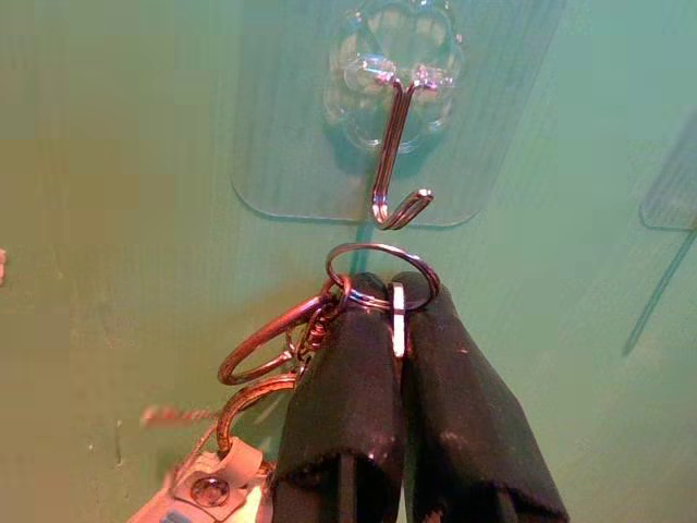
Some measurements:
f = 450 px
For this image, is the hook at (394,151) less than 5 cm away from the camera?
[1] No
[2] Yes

1

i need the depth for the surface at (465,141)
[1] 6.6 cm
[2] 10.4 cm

2

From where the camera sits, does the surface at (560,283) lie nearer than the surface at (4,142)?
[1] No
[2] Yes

1

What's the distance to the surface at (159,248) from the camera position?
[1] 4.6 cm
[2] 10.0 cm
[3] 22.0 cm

2

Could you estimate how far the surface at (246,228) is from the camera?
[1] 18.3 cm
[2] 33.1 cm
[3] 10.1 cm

3

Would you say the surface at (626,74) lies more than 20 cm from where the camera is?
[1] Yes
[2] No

2

